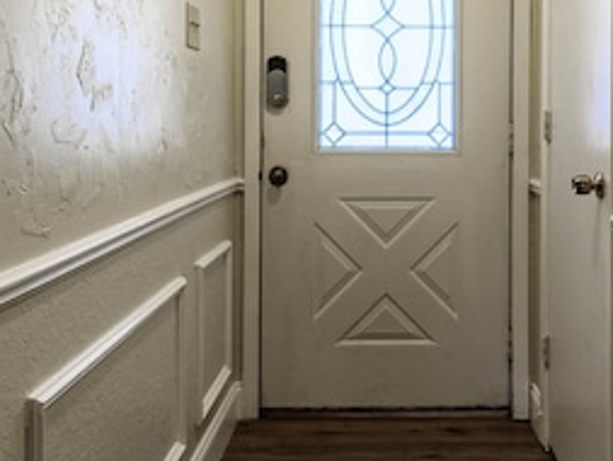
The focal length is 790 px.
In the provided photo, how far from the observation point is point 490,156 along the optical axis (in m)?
2.77

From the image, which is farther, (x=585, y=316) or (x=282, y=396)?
(x=282, y=396)

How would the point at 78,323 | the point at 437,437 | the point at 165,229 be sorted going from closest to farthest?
the point at 78,323
the point at 165,229
the point at 437,437

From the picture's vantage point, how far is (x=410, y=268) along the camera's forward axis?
2.87 m

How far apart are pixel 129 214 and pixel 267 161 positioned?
1216mm

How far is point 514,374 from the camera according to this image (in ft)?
9.39

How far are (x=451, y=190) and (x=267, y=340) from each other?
33.6 inches

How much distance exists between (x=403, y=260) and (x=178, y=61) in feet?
3.95

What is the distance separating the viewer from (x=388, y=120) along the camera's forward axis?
279cm

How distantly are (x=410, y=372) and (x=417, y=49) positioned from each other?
3.81ft

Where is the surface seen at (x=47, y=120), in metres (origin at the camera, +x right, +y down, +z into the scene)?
(-0.40, -0.18, 1.26)

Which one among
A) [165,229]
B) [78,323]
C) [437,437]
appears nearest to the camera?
[78,323]

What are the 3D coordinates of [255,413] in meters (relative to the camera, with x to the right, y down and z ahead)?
(-0.17, 0.64, 2.96)

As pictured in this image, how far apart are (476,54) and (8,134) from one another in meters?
1.93

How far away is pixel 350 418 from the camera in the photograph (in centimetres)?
292

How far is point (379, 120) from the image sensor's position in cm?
280

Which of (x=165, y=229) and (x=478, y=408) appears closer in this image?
(x=165, y=229)

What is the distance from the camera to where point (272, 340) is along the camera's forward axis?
2945 mm

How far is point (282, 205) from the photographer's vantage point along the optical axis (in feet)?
9.39

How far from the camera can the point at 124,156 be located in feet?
5.33

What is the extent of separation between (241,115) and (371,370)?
1.03m

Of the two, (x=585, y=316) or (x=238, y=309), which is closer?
(x=585, y=316)

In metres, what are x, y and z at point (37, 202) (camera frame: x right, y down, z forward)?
(-0.40, -0.05, 1.24)
